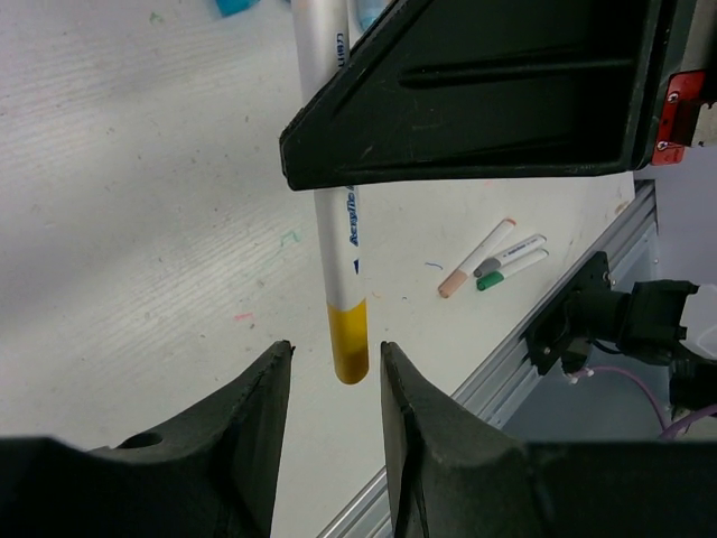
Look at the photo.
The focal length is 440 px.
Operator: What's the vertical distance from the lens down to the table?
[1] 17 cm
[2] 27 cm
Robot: 2
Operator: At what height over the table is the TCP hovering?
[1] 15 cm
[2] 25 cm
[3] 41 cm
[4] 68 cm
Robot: 1
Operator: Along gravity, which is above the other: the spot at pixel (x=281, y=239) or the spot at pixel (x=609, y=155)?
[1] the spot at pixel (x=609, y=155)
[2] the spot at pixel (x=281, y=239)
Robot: 1
